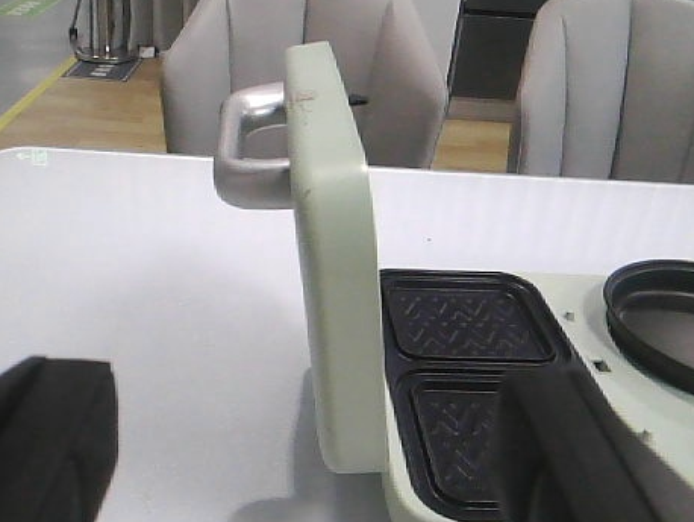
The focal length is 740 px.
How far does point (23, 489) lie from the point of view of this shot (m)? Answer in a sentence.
The distance from the camera to point (23, 489) is 0.080 m.

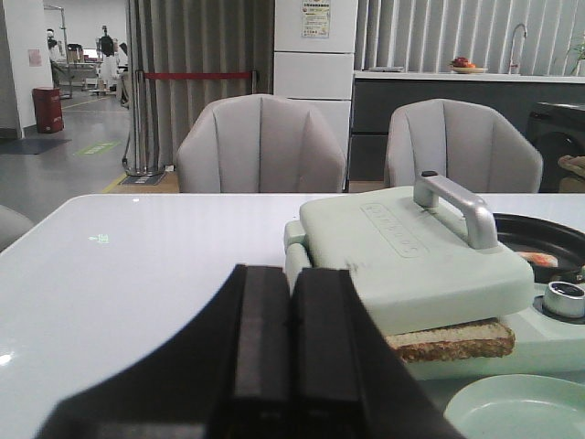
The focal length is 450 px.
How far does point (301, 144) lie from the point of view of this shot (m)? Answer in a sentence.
The distance from the camera to point (301, 144) is 1.357 m.

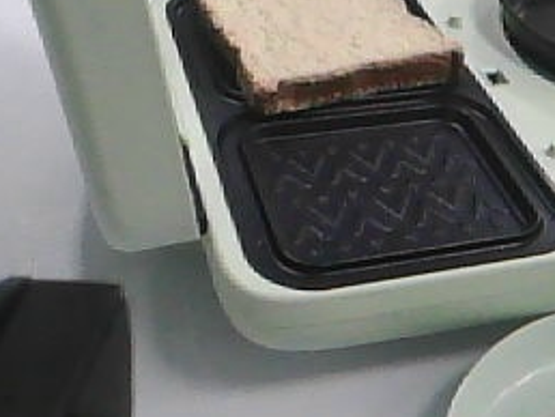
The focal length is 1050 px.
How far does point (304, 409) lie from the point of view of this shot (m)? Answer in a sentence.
The distance from the camera to point (304, 409) is 0.417 m.

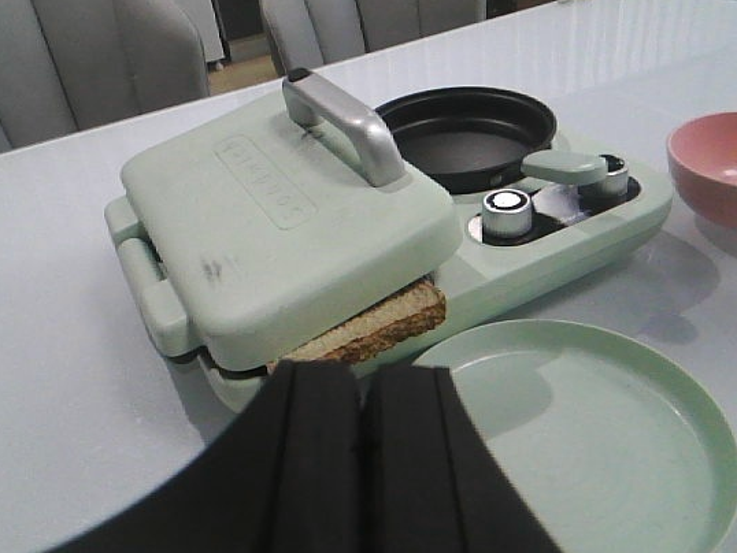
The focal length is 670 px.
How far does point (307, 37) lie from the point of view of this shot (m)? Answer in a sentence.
The distance from the camera to point (307, 37) is 1.307 m.

